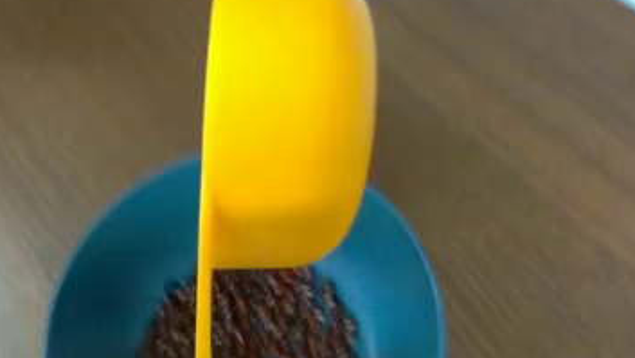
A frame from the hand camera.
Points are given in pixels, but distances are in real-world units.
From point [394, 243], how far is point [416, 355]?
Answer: 4.8 centimetres
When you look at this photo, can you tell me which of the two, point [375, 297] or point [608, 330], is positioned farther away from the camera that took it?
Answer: point [608, 330]
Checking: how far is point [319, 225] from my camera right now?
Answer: 10.3 centimetres
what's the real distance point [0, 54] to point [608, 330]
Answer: 48.0 centimetres
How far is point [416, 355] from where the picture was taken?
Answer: 24.9 centimetres
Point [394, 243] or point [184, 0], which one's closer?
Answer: point [394, 243]
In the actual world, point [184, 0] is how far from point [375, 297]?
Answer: 31.2 centimetres
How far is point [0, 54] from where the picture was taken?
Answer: 46.5 centimetres
